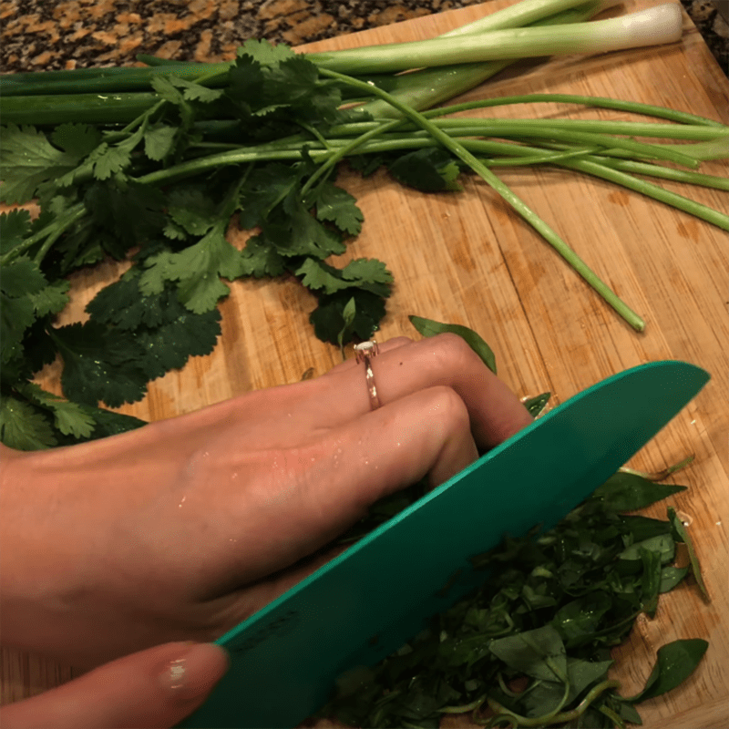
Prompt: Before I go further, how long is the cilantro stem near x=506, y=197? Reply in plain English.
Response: Maybe 133 millimeters.

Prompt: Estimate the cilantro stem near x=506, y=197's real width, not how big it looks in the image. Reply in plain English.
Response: 3 millimeters wide.

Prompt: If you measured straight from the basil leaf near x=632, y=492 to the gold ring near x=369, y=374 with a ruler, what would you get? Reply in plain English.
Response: roughly 85 millimeters

